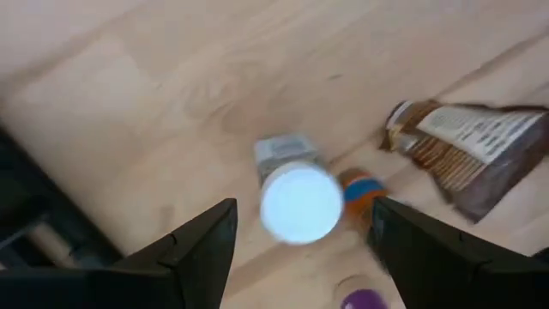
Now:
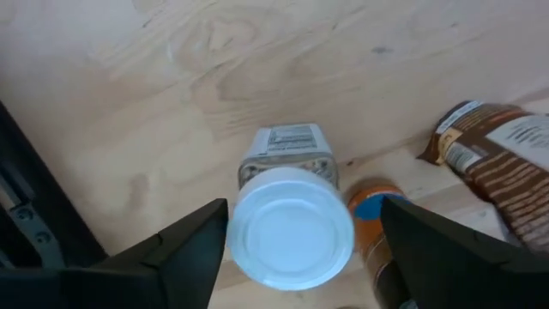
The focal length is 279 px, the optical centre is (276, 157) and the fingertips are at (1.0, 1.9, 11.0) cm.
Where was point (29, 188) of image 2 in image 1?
[80, 235]
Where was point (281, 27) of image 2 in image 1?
[261, 72]
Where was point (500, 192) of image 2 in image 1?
[428, 162]
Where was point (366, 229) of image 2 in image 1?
[354, 206]
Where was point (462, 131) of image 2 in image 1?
[402, 125]
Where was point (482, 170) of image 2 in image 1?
[417, 150]
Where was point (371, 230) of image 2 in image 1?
[356, 206]
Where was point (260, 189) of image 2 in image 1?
[278, 179]
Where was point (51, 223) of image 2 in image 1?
[102, 259]
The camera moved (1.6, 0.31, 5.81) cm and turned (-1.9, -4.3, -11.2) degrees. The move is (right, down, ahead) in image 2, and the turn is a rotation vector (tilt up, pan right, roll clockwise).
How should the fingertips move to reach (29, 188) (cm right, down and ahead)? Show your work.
Same point in image 1: (80, 235)
Lens distortion: small
Without the rotation = (80, 235) rotated by (1.9, 4.3, 11.2) degrees = (101, 186)
Parallax in x = 101 - 29 = 72 px
Pixels from centre = 101 - 276 = -175 px
Depth = (focal length * move right - pixels from centre * move ahead) / parallax = (279 * 1.6 - (-175) * 5.81) / 72 = (446.4 - (-1016.75)) / 72 = 1463.15 / 72 = 20.3 cm
Right of the camera ~ -18.3 cm
Down from the camera ~ 2.3 cm
From the fingertips = (right, down, depth) - fingertips = (-18.3, 2.3, 20.3) - (1.0, 1.9, 11.0) = (-19.3, 0.4, 9.3) cm
Between the fingers? no
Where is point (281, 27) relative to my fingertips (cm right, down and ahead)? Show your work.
Same point in image 1: (261, 72)
Lens distortion: small
Without the rotation = (261, 72) rotated by (1.9, 4.3, 11.2) degrees = (300, 62)
Parallax in y = 62 - 27 = 35 px
Pixels from centre = 62 - 157 = -95 px
Depth = (focal length * move down - pixels from centre * move ahead) / parallax = (279 * 0.31 - (-95) * 5.81) / 35 = (86.49 - (-551.95)) / 35 = 638.44 / 35 = 18.2 cm
Right of the camera = (x - centre x) * depth / focal length = (281 - 276) * 18.2 / 279 = 0.3 cm
Down from the camera = (y - centre y) * depth / focal length = (27 - 157) * 18.2 / 279 = -8.5 cm
From the fingertips = (right, down, depth) - fingertips = (0.3, -8.5, 18.2) - (1.0, 1.9, 11.0) = (-0.7, -10.4, 7.2) cm
Between the fingers? no
